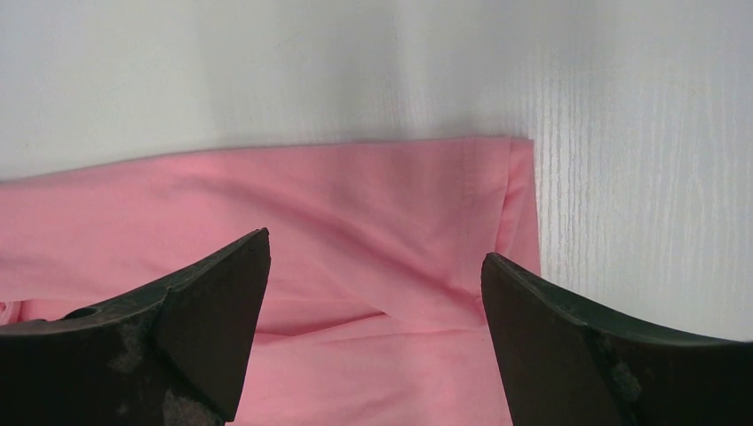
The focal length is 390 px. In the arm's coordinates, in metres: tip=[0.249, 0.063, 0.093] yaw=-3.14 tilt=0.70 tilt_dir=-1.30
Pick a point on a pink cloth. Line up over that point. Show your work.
Pink cloth: at (385, 215)
Going straight down, the gripper lands at: (402, 215)
Error right in the image ≈ -0.009 m
Error up in the image ≈ 0.000 m
Image right, in the arm's axes = (cos(yaw), sin(yaw)) = (cos(-3.14), sin(-3.14)) = (-1.000, -0.002)
Image up, in the arm's axes = (-sin(yaw), cos(yaw)) = (0.002, -1.000)
Move = error right · image right + error up · image up = -0.009 · (-1.000, -0.002) + 0.000 · (0.002, -1.000) = (0.009, 0.000) m
Goal = tip + move = (0.249, 0.063) + (0.009, 0.000) = (0.258, 0.063) m
Length of the move = √(0.009² + 0.000²) = 0.009 m
Lined up before the move (within 0.02 m)? 0.009 < 0.02, so yes
